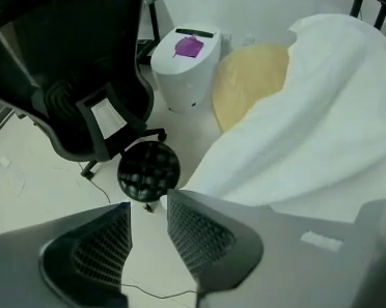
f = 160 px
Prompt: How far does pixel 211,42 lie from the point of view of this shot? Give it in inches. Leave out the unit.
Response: 35.0

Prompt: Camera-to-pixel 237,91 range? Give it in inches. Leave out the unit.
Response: 14.9

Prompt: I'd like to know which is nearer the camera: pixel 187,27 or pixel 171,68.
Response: pixel 171,68

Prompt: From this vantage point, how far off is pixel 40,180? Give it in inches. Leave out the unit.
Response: 34.8

